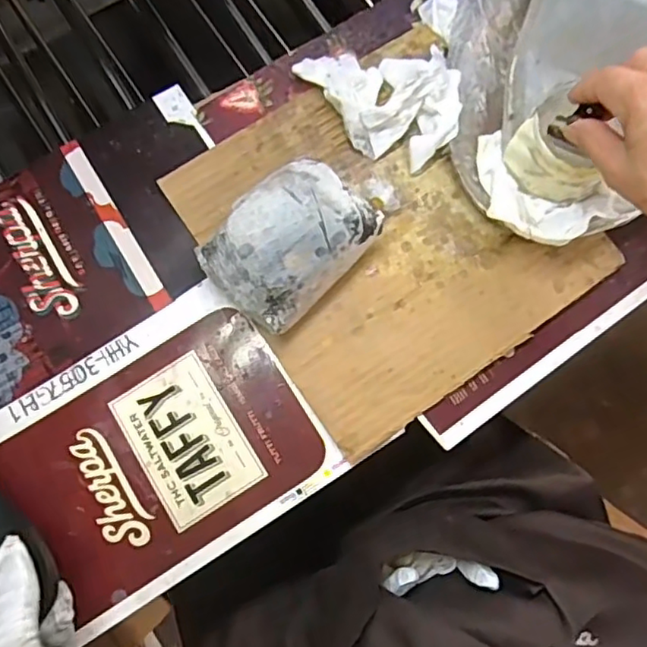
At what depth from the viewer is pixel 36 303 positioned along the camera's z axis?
17.78 inches

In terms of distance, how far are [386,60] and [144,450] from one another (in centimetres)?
35.2

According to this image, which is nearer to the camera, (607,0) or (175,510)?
(607,0)

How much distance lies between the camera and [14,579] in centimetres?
34.6

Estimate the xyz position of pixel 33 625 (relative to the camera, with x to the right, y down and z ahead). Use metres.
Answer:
(-0.161, 0.168, 0.335)

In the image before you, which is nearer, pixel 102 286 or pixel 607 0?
pixel 607 0

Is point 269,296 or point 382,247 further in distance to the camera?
point 382,247

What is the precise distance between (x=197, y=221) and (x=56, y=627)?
283 millimetres

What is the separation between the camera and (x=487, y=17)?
0.477m

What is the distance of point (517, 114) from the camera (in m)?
0.441

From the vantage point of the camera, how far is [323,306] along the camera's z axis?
0.436 meters

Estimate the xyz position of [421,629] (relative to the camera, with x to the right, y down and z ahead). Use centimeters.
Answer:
(6.0, 18.7, 36.7)

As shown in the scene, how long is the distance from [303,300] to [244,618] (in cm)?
31.0

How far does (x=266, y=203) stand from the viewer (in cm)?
39.0

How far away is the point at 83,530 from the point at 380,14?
1.520 ft

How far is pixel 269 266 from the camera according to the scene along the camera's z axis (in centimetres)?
38.1

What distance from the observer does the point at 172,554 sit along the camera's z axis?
1.353 ft

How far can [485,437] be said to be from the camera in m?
0.531

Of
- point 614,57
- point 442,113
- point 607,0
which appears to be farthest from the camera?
point 442,113

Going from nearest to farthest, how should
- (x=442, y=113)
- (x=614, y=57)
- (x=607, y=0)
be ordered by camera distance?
1. (x=607, y=0)
2. (x=614, y=57)
3. (x=442, y=113)

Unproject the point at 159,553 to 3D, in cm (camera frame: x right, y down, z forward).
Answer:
(-11.3, 15.8, 41.4)

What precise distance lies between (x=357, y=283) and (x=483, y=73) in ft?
0.651

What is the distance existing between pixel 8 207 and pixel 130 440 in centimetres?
20.8
